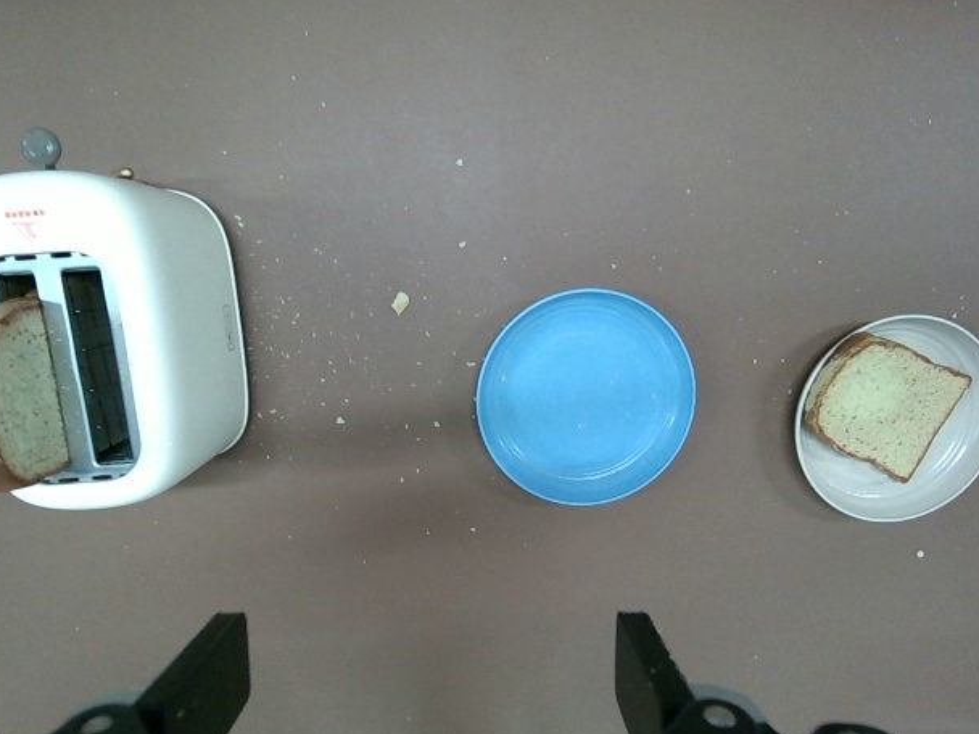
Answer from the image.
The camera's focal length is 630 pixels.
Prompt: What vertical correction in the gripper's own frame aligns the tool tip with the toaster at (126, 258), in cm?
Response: Up 12.5 centimetres

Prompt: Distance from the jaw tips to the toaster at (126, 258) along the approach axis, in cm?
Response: 24.1 centimetres

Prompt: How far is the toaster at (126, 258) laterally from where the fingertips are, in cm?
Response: Left 21.1 centimetres

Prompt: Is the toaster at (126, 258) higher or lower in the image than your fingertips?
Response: Higher

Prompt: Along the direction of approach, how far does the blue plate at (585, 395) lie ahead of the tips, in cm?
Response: 42.1 centimetres

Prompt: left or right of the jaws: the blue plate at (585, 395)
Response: Right

